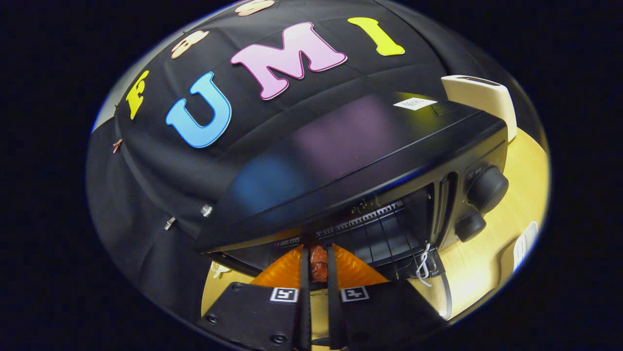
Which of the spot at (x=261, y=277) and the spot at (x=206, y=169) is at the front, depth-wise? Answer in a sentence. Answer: Measured from the camera, the closer of the spot at (x=261, y=277) and the spot at (x=206, y=169) is the spot at (x=261, y=277).
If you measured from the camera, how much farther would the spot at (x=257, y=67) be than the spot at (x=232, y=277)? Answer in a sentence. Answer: In this image, the spot at (x=257, y=67) is behind the spot at (x=232, y=277) by roughly 59mm.
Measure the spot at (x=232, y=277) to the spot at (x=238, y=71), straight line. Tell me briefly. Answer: Straight-line distance, the spot at (x=232, y=277) to the spot at (x=238, y=71): 763mm.
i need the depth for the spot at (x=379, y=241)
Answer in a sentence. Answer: The spot at (x=379, y=241) is at a depth of 210mm.
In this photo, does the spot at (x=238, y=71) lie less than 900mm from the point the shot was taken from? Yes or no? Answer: yes
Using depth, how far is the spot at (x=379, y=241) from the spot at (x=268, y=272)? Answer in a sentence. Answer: In the real scene, the spot at (x=379, y=241) and the spot at (x=268, y=272) are separated by 180mm, point to point.
